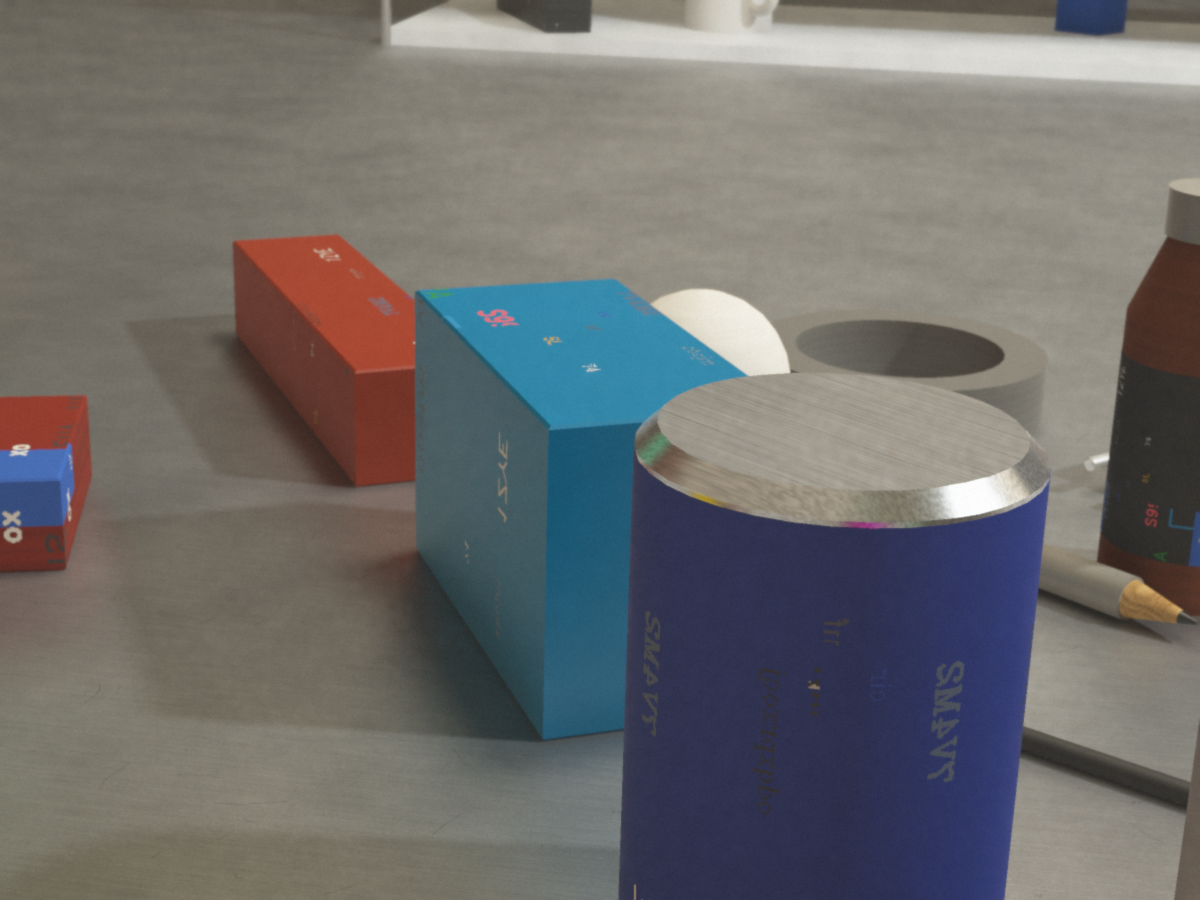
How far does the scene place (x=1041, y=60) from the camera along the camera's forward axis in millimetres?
1552

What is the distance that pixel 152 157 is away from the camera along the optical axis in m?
1.142

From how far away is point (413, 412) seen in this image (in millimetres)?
625

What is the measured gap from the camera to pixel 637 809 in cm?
35.7

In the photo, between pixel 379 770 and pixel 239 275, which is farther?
pixel 239 275

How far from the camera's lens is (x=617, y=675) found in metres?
0.466

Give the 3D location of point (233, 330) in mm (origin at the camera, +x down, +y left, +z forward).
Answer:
(-49, 150, 797)

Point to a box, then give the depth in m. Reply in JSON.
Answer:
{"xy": [334, 347], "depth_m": 0.638}

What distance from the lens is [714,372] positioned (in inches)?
19.00

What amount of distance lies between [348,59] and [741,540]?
1289mm

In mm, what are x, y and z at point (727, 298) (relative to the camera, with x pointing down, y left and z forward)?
(-49, -41, 632)

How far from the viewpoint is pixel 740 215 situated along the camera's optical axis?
3.389 ft

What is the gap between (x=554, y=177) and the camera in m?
1.117

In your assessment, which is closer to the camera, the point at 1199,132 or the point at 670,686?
the point at 670,686

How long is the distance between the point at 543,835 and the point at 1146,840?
0.133m

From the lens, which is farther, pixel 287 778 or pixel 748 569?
pixel 287 778

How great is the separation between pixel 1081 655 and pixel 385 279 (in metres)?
0.315

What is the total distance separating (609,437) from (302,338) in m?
0.258
